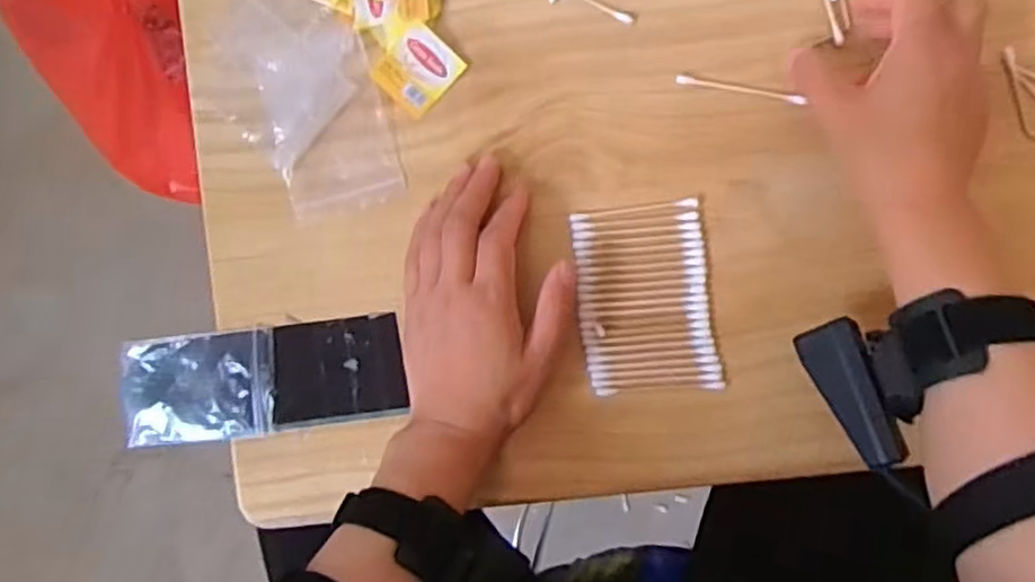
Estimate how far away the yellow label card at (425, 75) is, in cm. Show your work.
Opposite edges: (383, 28), (448, 89)
Physical size ≈ 5.1 cm
Apparent size = √((448 - 383)² + (89 - 28)²) = 89 px
Focal length ≈ 770 px
Depth = focal length × physical size / apparent size = 770 × 5.1 / 89 = 44.1 cm
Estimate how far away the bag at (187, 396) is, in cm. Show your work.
Opposite edges: (120, 388), (270, 388)
Physical size ≈ 8.9 cm
Apparent size = 270 - 120 = 150 px
Depth = focal length × physical size / apparent size = 770 × 8.9 / 150 = 45.7 cm
